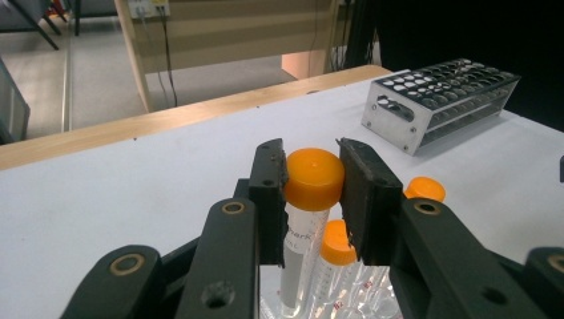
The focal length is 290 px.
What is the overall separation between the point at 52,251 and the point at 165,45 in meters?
1.36

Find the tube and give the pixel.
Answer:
(299, 259)

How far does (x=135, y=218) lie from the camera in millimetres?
297

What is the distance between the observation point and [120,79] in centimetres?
223.5

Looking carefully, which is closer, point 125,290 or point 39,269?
point 125,290

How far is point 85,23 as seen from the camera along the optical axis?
3.54 metres

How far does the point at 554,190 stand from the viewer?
1.169 ft

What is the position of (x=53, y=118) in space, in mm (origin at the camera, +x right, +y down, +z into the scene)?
(-1363, -243, 1714)

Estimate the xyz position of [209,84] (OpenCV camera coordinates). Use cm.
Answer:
(-54.5, -56.9, 218.5)

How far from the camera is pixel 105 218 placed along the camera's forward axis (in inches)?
11.63

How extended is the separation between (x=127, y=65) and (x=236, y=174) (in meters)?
2.58

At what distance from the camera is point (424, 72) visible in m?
0.46

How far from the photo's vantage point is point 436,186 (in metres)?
0.17

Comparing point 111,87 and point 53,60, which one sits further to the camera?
point 53,60

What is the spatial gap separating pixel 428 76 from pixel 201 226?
1.302 feet

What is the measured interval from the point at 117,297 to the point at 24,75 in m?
2.99

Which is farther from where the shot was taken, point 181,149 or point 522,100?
point 522,100

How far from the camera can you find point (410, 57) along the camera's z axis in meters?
1.38
